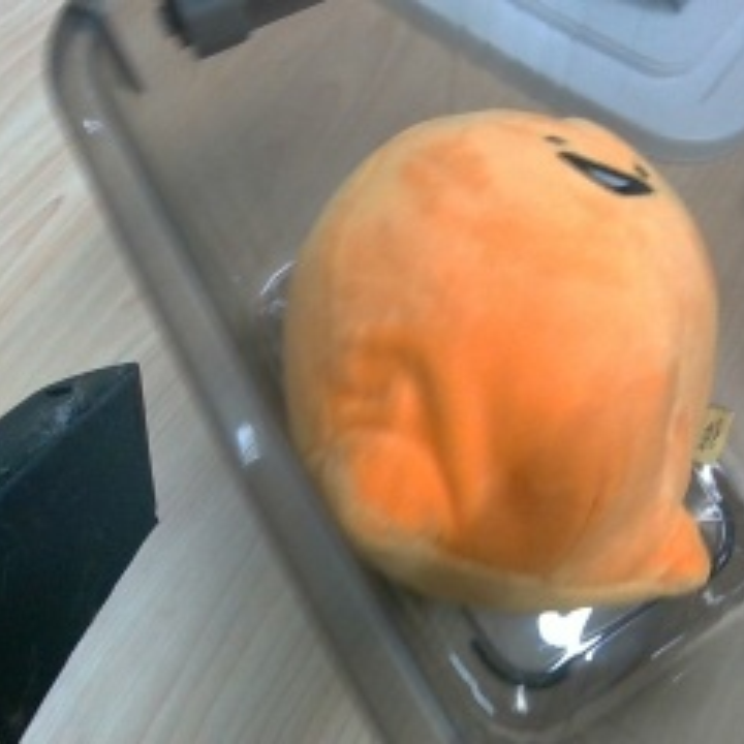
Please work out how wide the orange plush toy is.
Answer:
11.1 cm
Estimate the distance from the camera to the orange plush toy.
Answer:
14.7 cm
